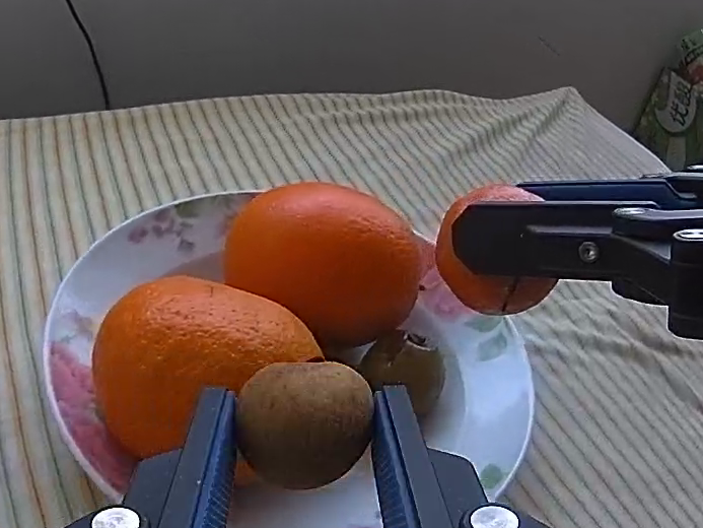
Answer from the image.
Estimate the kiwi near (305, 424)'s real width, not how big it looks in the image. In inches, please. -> about 1.0 in
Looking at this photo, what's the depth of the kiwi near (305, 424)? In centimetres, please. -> about 10.5 cm
